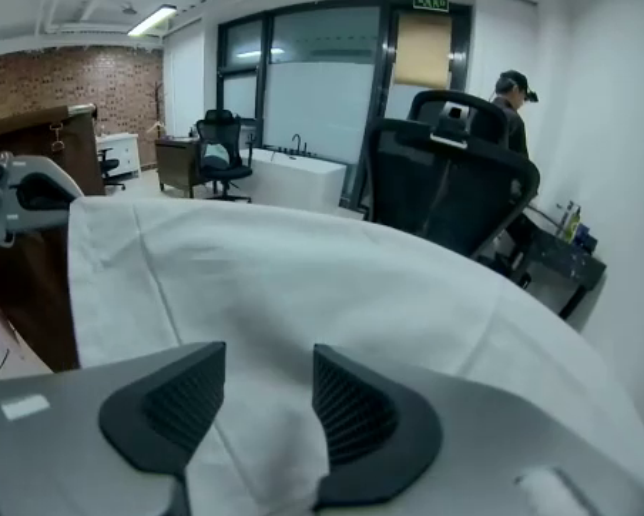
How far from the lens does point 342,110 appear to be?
230.5cm

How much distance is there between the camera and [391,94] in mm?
2053

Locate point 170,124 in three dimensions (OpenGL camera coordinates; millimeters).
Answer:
(-2736, 2521, -2920)

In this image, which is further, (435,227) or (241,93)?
(241,93)

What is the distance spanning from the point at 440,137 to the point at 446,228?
306 mm

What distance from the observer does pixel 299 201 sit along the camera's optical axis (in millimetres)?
2269

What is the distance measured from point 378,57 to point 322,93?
78.5 centimetres

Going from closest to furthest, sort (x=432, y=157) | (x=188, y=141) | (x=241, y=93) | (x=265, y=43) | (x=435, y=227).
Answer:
(x=432, y=157), (x=435, y=227), (x=188, y=141), (x=265, y=43), (x=241, y=93)

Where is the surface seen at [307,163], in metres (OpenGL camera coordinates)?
(-0.147, 1.115, -2.401)

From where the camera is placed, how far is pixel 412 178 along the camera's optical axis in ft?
2.131

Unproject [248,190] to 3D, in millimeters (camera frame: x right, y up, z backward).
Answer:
(-873, 828, -2419)

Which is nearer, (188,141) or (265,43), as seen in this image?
(188,141)

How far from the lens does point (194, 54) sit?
83.64 inches

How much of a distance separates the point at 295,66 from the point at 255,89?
70.6 cm

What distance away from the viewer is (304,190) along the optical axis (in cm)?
219.0

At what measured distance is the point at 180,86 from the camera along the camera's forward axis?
247.1 cm

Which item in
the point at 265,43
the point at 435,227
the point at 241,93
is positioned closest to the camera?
the point at 435,227

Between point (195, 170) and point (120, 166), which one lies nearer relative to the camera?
point (195, 170)

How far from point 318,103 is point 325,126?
1.013 feet

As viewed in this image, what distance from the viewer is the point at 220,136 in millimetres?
1968

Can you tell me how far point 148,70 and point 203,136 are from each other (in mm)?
2564

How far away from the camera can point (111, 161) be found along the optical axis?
2.006 m

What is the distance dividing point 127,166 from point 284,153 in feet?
8.811
